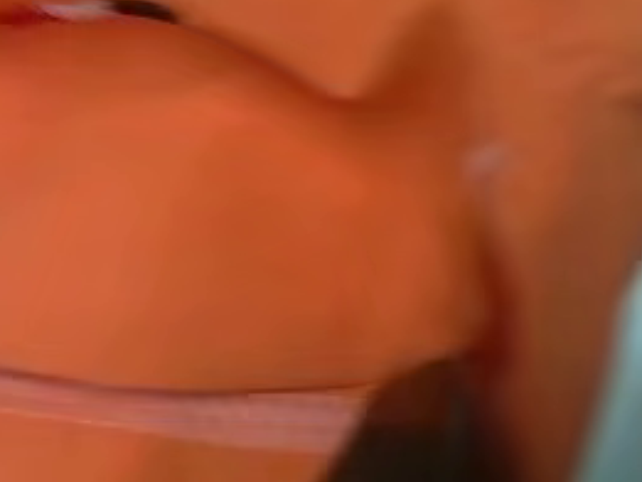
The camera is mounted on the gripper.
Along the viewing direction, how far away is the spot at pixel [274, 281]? about 9.8 cm
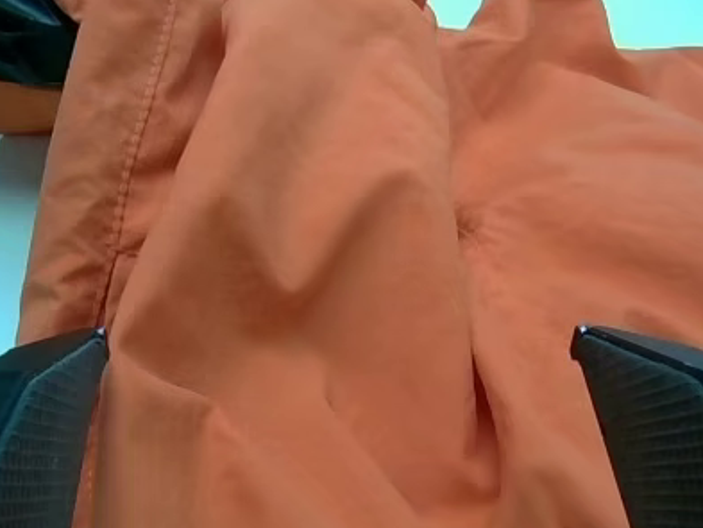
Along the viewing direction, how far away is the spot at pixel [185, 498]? about 9.8 cm
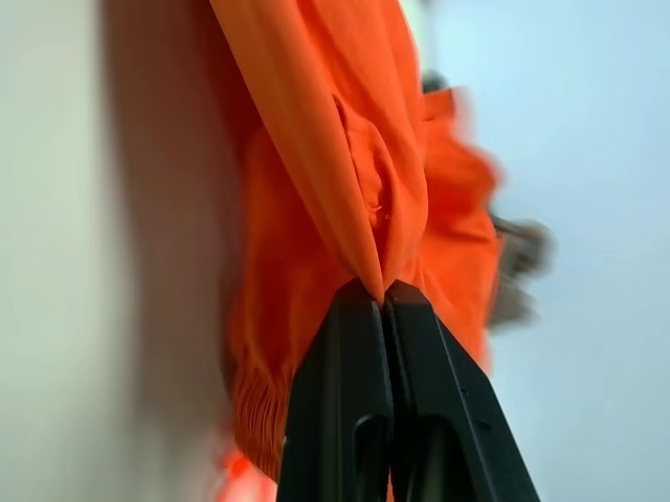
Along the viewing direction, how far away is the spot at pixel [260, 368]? about 11.5 cm
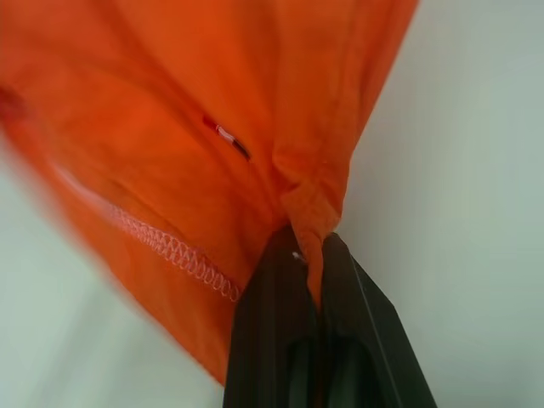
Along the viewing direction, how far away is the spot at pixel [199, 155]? about 9.2 cm
